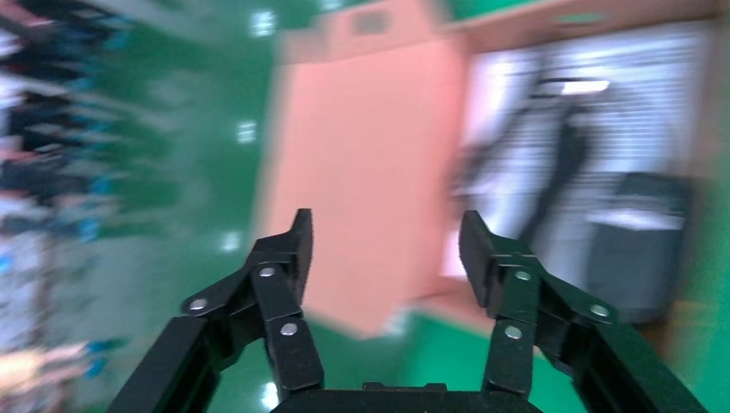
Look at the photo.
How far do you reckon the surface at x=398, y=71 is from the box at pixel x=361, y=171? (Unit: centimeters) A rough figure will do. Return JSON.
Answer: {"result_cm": 12}
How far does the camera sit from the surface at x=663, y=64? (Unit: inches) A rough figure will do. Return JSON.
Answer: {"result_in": 10}
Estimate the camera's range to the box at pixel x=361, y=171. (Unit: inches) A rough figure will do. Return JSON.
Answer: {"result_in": 18}
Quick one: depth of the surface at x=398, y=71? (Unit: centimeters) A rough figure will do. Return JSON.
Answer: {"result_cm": 42}
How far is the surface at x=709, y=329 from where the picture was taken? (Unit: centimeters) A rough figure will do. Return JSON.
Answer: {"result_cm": 23}
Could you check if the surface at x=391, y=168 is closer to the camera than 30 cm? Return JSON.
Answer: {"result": false}
